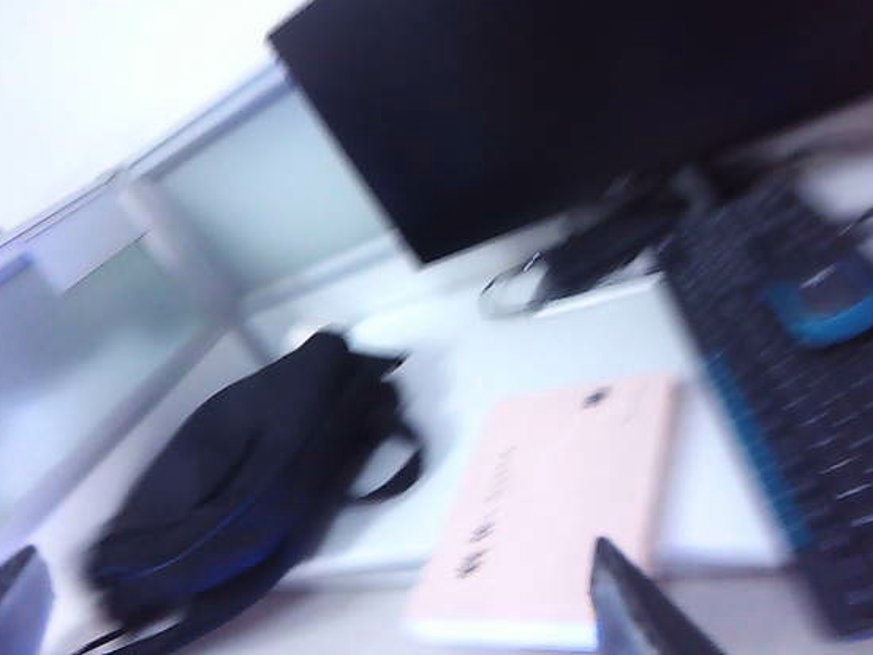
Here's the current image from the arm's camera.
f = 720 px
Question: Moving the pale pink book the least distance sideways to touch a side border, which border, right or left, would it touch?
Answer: Right.

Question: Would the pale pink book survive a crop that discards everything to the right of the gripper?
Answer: No.

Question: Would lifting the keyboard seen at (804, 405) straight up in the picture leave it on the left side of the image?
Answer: No.

